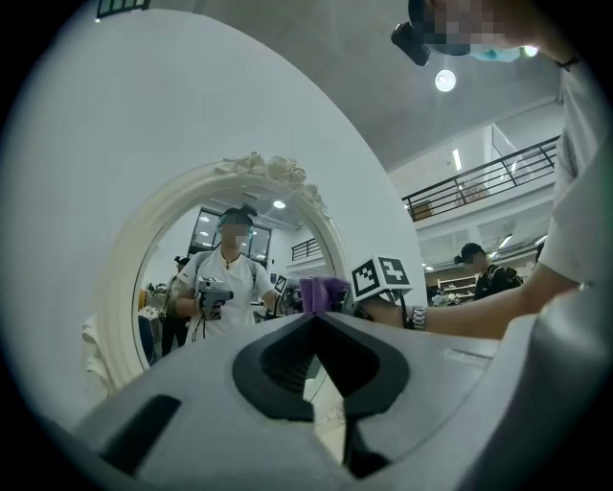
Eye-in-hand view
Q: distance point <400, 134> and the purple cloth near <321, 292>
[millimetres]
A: 4744
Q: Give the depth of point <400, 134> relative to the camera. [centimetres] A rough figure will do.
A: 299
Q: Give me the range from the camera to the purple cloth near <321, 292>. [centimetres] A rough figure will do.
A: 33
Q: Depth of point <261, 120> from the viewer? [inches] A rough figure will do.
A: 14
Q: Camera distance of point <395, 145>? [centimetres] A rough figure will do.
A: 328
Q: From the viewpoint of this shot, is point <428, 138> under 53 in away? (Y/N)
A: N
